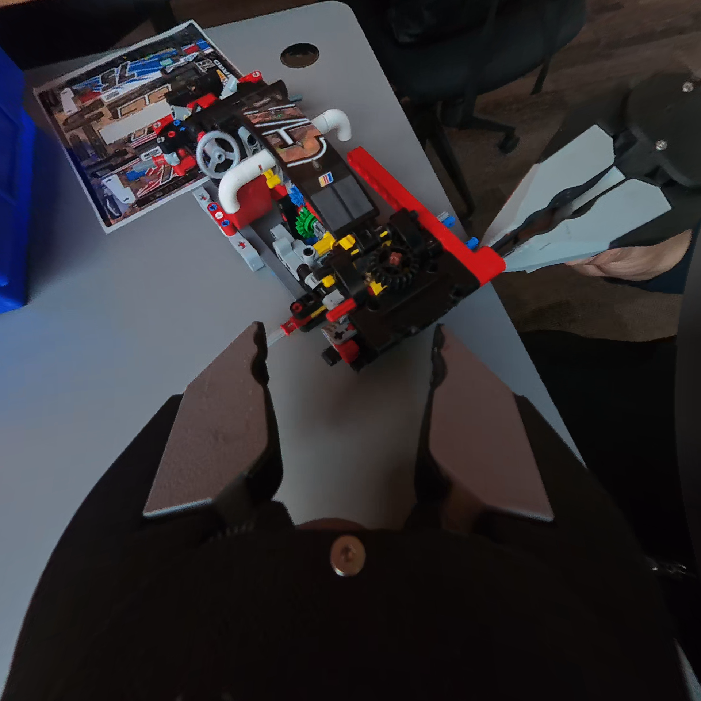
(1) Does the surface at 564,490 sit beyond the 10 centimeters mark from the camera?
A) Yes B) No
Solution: B
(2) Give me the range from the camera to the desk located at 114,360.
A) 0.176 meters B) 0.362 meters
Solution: A
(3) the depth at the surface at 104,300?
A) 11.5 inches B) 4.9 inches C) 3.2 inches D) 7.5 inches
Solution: D
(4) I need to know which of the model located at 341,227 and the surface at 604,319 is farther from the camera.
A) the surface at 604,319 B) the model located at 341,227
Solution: A
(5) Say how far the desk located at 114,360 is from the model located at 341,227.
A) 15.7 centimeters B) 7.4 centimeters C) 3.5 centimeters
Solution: A
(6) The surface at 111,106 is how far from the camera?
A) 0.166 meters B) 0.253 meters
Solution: B
